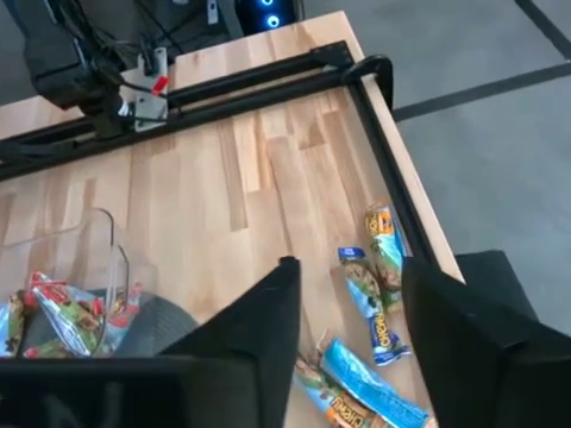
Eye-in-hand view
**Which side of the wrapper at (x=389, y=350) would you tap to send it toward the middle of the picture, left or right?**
right

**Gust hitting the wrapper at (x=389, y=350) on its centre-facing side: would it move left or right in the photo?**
right

